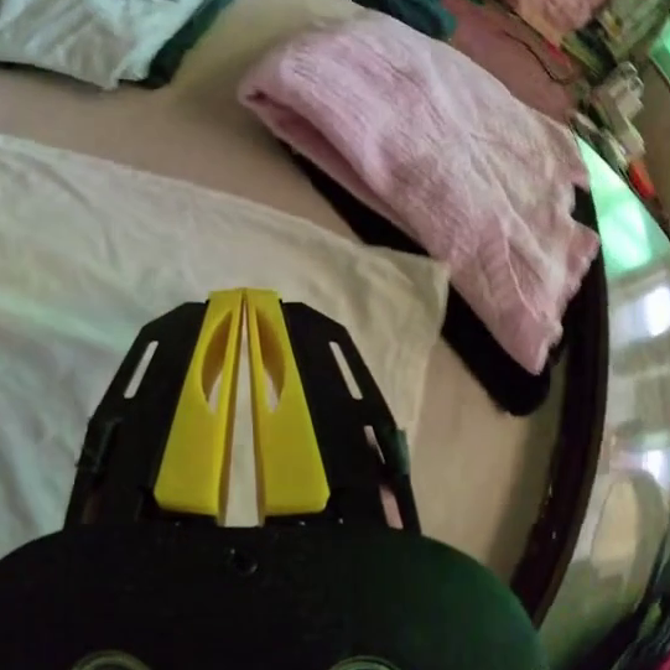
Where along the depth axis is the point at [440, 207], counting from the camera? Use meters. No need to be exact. 0.23 meters
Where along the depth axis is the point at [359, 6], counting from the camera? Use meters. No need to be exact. 0.34 meters
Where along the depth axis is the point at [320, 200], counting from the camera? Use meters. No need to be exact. 0.25 meters
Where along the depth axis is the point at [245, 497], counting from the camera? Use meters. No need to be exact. 0.20 meters
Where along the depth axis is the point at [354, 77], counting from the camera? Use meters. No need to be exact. 0.21 meters
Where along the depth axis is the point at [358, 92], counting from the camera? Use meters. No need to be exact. 0.21 meters
